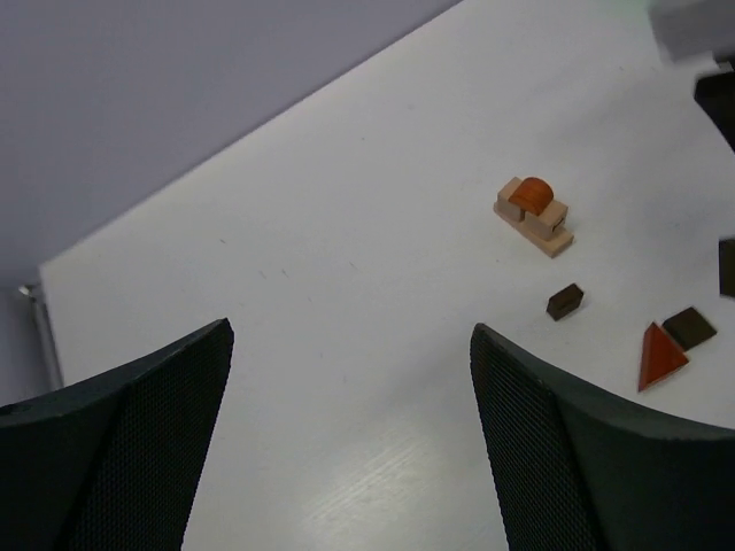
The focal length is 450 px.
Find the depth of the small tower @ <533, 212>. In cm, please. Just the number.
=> 45.1
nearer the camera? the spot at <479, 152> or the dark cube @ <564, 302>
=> dark cube @ <564, 302>
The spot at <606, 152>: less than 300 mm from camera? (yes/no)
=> No.
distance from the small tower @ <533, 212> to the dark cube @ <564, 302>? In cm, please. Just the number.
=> 9.5
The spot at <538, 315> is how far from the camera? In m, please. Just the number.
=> 0.449
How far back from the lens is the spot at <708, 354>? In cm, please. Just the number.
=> 39.3
